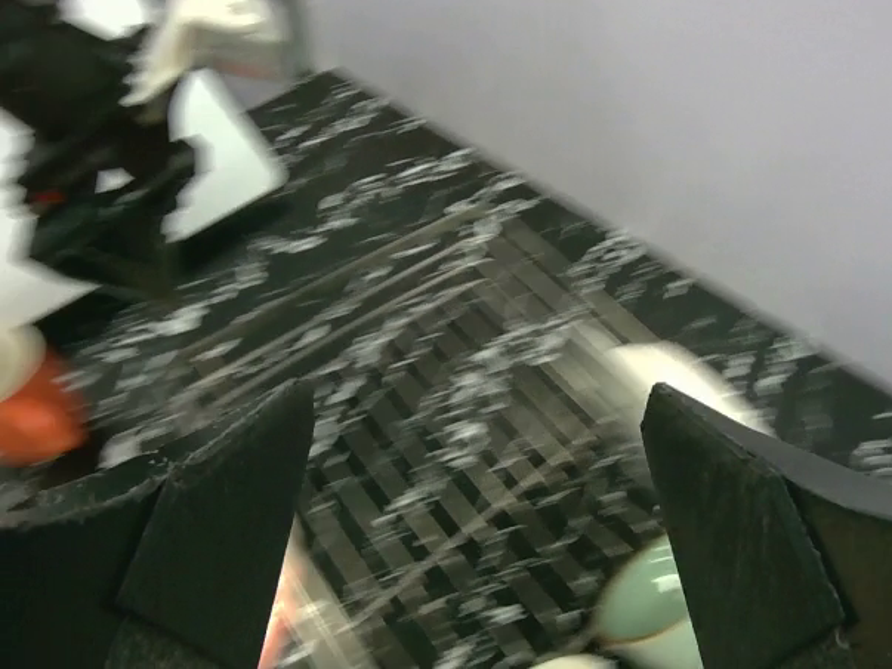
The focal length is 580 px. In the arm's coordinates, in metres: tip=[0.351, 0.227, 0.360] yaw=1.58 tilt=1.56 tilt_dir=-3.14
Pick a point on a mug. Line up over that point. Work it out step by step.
Mug: at (40, 421)
Where the gripper would land: (431, 649)
Gap right in the image ≈ -0.287 m
Gap up in the image ≈ 0.127 m
Image right, in the arm's axes = (cos(yaw), sin(yaw)) = (cos(1.58), sin(1.58)) = (-0.009, 1.000)
Image up, in the arm's axes = (-sin(yaw), cos(yaw)) = (-1.000, -0.009)
Move = gap right * image right + gap up * image up = -0.287 * (-0.009, 1.000) + 0.127 * (-1.000, -0.009) = (-0.124, -0.288) m
Target = tip + move = (0.351, 0.227) + (-0.124, -0.288) = (0.227, -0.061) m
Distance to move = sqrt((-0.124)^2 + (-0.288)^2) = 0.314 m
Lined up before the move (within 0.02 m)? 0.314 >= 0.02, so no
